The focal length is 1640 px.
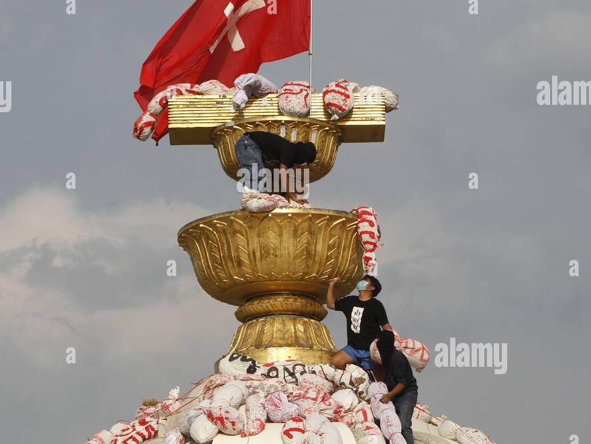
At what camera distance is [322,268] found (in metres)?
22.6

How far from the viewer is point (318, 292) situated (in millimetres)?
22856

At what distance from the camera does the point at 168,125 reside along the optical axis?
23532 mm

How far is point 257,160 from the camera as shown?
2268 centimetres

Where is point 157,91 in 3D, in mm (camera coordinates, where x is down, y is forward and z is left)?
(-1943, 24495, 2053)

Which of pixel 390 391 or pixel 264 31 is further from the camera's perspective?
pixel 264 31

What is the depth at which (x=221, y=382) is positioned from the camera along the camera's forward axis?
21485 mm

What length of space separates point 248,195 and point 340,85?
2203 millimetres

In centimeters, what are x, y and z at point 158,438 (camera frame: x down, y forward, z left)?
(287, 2174, 181)

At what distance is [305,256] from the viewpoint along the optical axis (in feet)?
73.8

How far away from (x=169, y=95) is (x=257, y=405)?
544cm

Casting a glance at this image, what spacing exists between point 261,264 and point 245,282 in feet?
1.19

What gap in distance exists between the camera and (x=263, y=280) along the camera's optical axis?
22610 millimetres

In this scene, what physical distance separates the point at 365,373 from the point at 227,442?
2.51 meters

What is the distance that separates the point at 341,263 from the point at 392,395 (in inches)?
99.7

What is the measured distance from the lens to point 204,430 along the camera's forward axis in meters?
19.9

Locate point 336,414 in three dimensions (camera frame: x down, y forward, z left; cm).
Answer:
(241, 2068, -51)

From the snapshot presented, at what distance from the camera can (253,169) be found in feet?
74.4

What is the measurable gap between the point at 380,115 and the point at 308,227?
2155 mm

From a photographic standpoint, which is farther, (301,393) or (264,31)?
(264,31)
